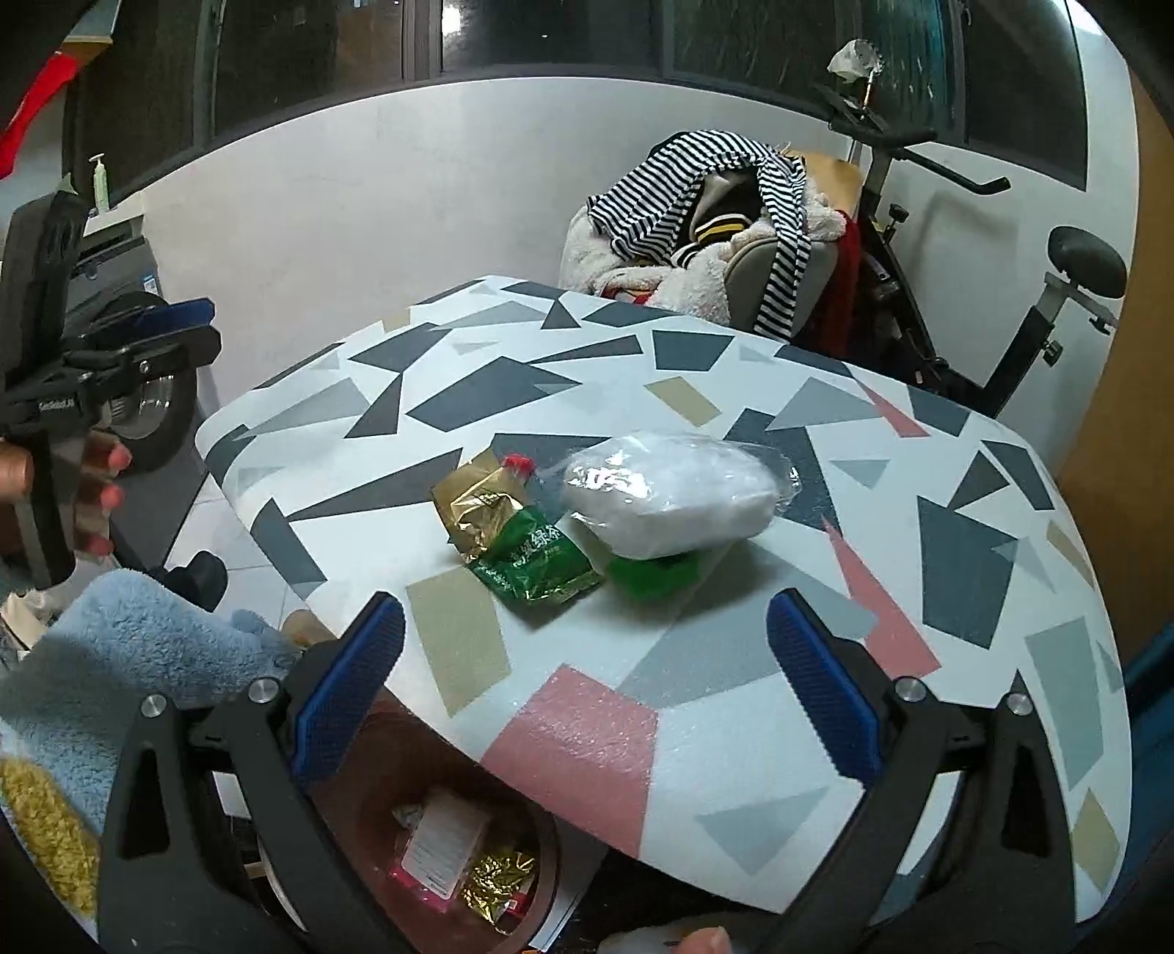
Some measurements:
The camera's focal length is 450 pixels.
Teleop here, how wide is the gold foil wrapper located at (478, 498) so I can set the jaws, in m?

I'd estimate 0.052 meters.

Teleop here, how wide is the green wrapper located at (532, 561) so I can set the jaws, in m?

I'd estimate 0.054 meters.

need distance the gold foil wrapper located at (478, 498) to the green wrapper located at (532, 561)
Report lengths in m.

I get 0.050 meters.

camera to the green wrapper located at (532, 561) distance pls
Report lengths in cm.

Around 24.9 centimeters.

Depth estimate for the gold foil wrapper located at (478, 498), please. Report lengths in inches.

It's roughly 10.3 inches from the lens.

